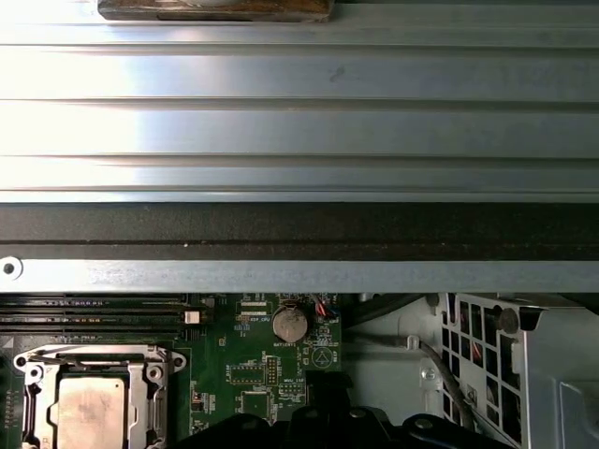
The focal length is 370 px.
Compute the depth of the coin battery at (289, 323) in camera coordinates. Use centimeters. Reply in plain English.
Relative to the camera, the coin battery at (289, 323) sits at a depth of 21.5 cm.

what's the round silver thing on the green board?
coin cell battery

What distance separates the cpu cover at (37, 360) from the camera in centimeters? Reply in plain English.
The cpu cover at (37, 360) sits 21.4 cm from the camera.

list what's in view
open desktop computer, ridged metal surface, dark gripper, piece of wood

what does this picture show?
A wrist camera view of an open computer case with a green motherboard, next to a ridged metal surface, with a dark gripper at the bottom edge.

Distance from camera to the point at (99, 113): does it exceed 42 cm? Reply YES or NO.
NO

